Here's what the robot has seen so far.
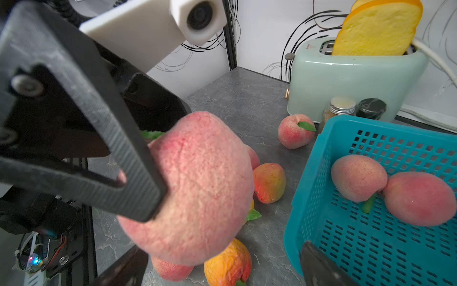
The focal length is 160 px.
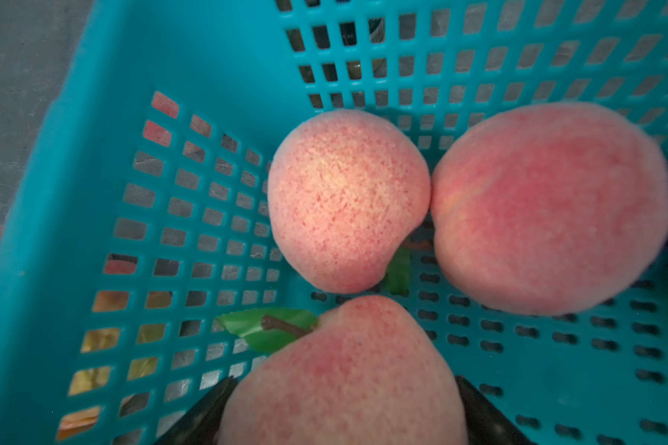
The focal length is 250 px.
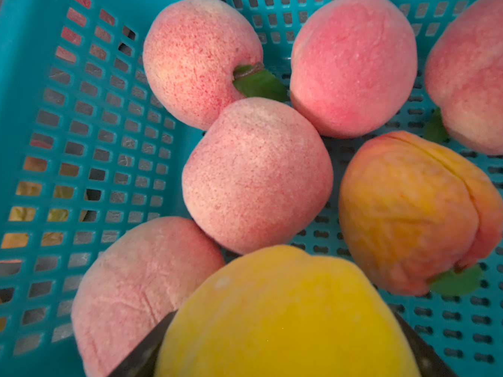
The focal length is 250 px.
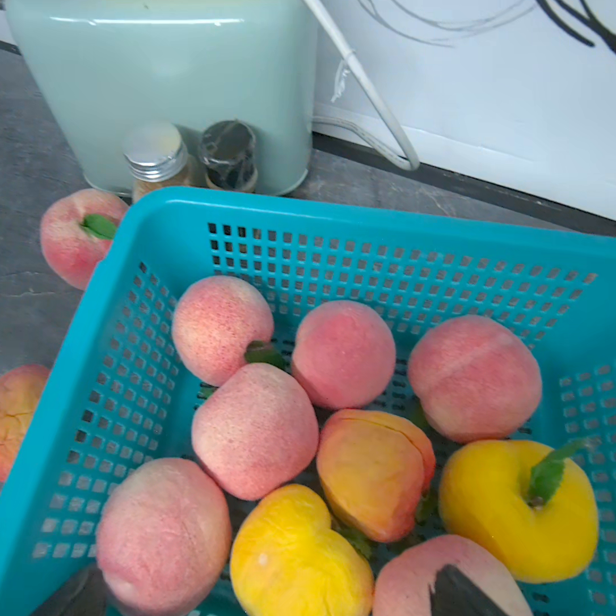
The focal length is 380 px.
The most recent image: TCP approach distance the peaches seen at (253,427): 4.3 inches.
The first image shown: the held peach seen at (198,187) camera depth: 2.5 inches.
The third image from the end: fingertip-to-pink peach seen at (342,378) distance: 1.3 inches.
